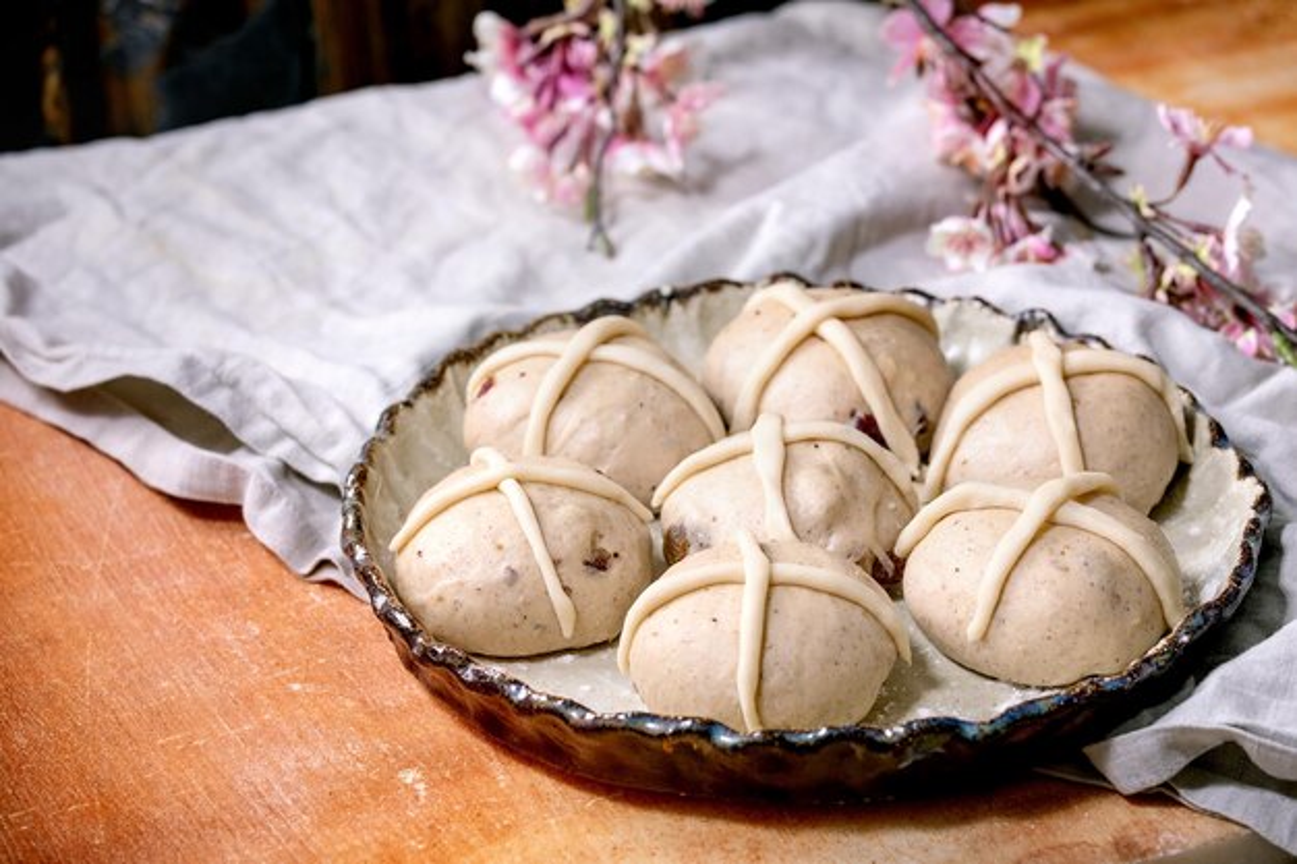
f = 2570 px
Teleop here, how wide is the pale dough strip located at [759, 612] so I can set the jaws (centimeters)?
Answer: 7.1 centimeters
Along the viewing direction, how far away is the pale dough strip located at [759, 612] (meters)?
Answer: 0.673 meters
